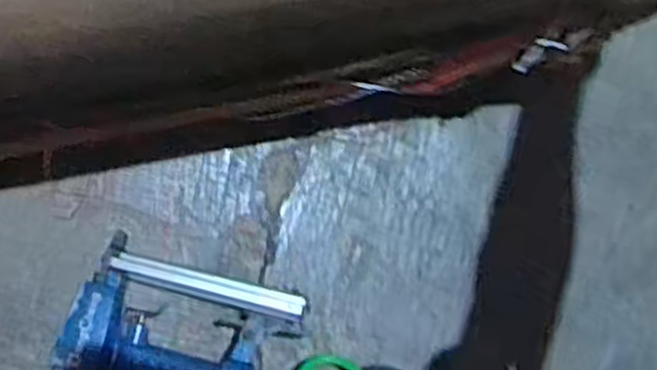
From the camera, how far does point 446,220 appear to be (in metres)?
0.740

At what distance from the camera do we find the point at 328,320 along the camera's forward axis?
0.718m

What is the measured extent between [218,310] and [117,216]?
5.01 inches

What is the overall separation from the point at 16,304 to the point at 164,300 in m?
0.138

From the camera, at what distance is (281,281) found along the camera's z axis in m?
0.715

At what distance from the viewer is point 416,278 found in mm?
731

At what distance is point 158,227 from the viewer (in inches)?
27.42

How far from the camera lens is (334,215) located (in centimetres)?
72.9

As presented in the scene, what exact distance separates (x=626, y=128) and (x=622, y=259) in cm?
12.2

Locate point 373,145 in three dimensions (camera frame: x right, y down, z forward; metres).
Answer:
(0.040, -0.038, 0.739)

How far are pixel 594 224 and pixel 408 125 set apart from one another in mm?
187

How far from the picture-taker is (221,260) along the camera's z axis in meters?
0.706

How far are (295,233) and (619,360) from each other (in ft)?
0.986

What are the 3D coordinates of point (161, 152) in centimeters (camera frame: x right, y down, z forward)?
(-15.8, -3.0, 70.0)

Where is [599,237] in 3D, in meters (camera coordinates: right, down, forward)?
(0.239, 0.044, 0.758)

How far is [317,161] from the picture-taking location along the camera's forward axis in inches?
28.74

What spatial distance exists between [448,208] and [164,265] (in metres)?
0.268

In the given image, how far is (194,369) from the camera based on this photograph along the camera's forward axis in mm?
639
